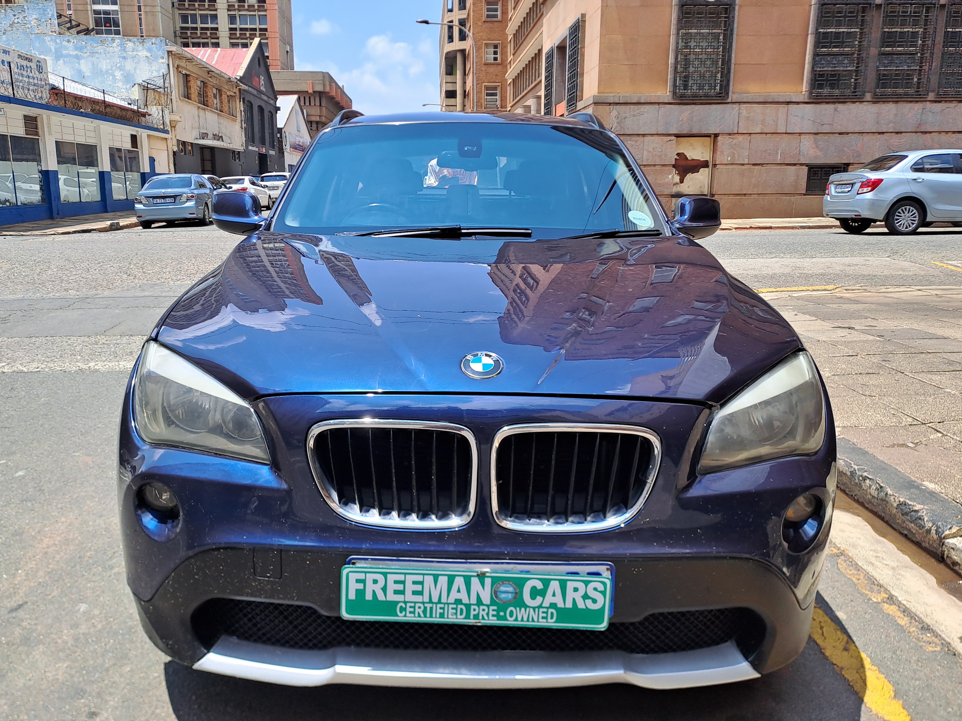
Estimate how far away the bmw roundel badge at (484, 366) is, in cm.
151.0
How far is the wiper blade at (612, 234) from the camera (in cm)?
274.0
